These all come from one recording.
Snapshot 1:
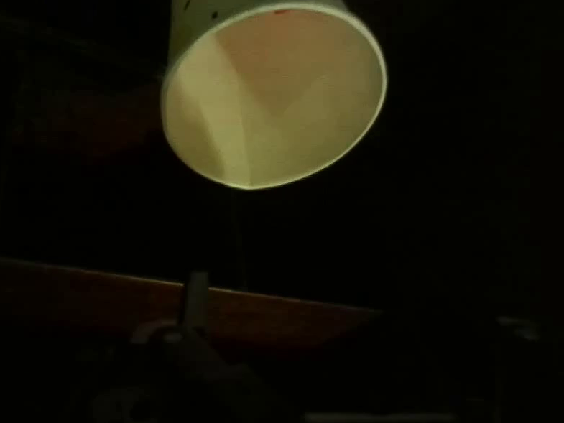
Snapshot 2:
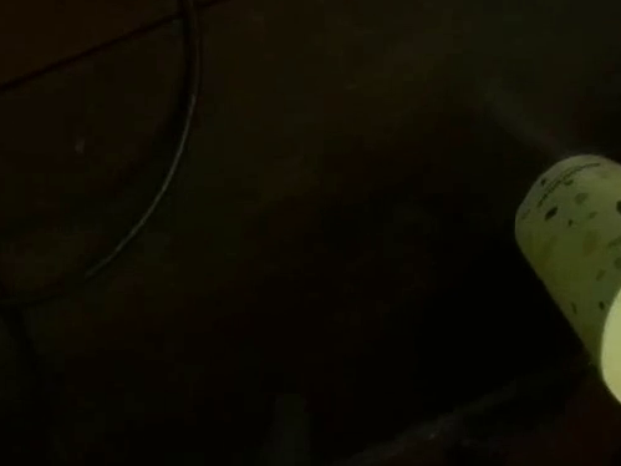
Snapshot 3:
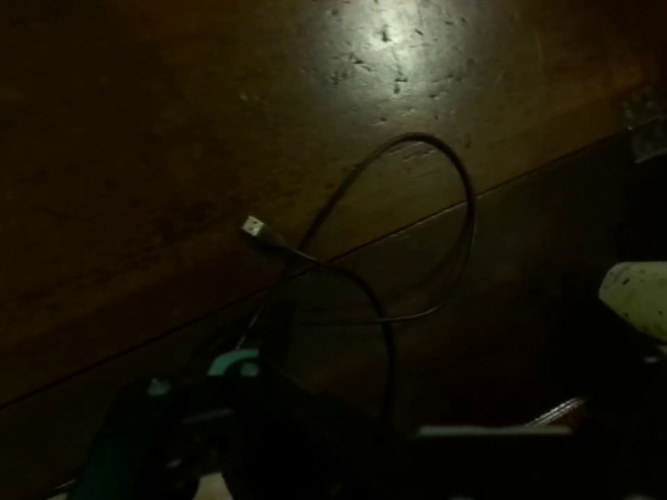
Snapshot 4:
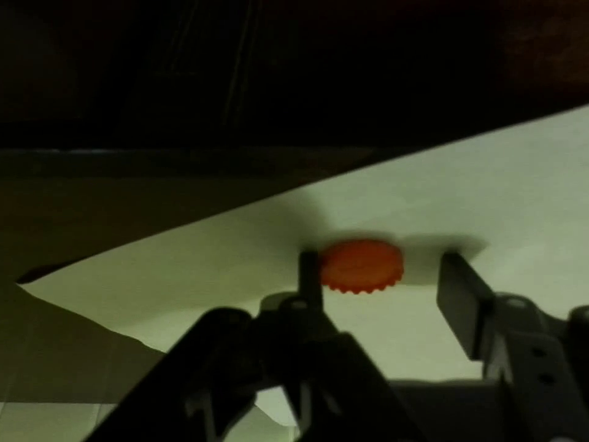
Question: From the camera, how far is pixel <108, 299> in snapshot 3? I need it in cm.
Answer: 38.1 cm

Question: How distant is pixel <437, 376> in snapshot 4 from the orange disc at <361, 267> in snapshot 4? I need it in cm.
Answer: 16.3 cm

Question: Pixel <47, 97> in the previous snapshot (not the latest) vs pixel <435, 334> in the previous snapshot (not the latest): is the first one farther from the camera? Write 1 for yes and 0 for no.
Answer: 0

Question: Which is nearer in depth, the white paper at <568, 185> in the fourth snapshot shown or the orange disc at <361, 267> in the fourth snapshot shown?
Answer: The white paper

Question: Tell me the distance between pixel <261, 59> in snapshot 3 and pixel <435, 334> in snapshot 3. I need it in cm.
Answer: 27.2 cm

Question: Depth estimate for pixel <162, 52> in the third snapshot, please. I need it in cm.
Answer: 38.0 cm

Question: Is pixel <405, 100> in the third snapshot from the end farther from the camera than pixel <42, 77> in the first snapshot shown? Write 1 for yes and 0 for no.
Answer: 1

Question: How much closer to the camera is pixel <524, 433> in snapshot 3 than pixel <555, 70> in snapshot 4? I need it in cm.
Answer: 13.5 cm

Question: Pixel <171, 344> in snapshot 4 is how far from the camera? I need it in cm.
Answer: 25.2 cm

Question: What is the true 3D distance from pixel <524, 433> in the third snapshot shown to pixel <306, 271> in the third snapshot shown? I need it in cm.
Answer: 32.6 cm

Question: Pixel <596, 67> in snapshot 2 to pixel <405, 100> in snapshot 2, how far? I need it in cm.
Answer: 8.8 cm

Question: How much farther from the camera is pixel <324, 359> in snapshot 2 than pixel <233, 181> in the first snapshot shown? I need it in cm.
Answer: 19.6 cm

